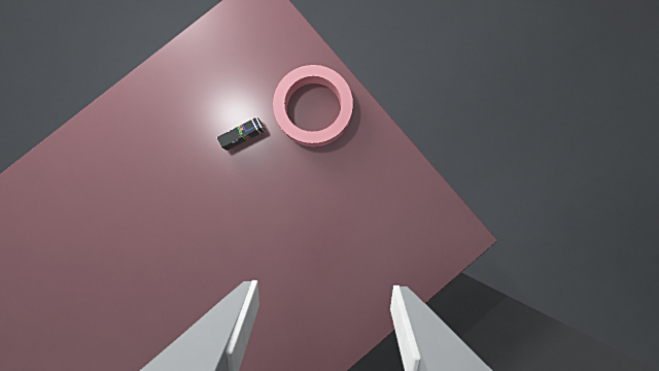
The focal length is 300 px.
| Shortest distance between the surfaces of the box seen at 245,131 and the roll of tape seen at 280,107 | 2 centimetres |
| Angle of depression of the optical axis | 86° |
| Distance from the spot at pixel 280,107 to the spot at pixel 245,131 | 6 centimetres |
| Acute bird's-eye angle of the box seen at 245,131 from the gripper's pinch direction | 29° |
